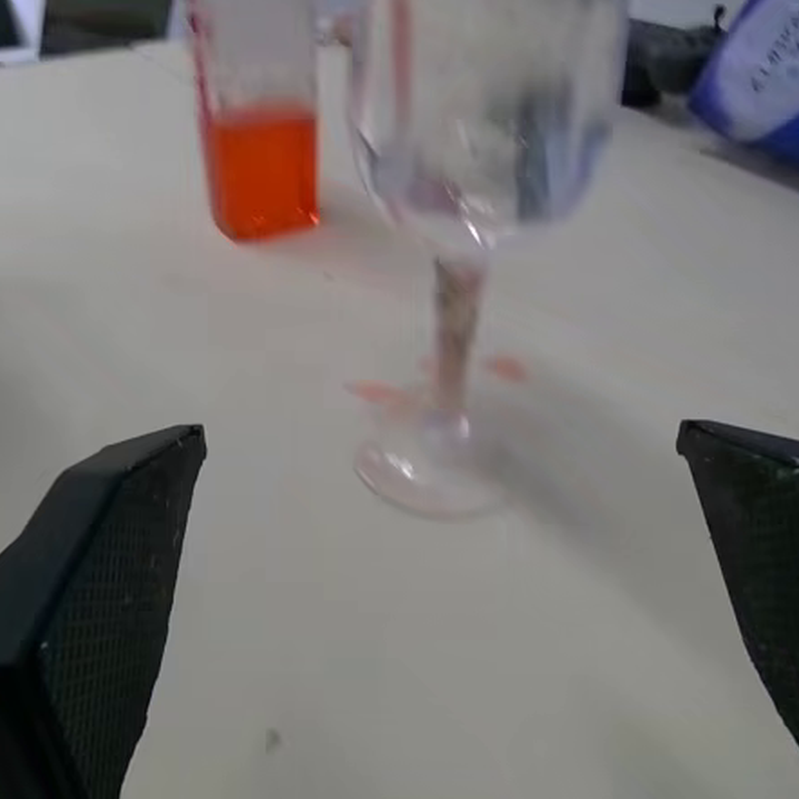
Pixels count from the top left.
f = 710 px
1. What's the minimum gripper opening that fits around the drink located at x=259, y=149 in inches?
2.3 in
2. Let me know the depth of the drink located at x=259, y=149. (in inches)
14.7 in
